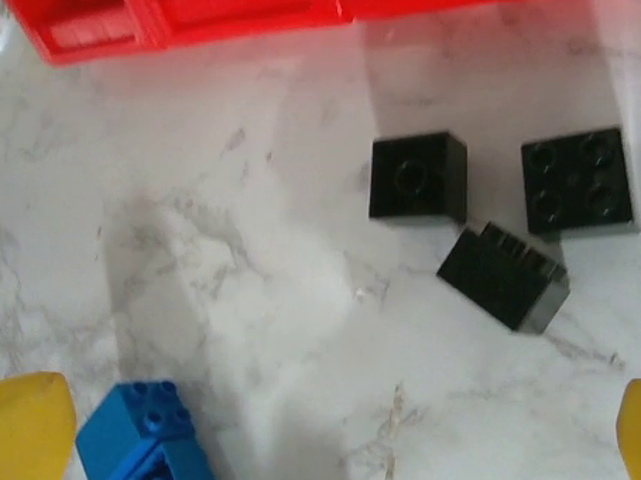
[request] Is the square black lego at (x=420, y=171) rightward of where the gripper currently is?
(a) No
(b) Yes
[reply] (b)
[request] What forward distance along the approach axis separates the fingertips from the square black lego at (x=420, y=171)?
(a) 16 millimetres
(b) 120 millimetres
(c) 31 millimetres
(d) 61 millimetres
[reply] (b)
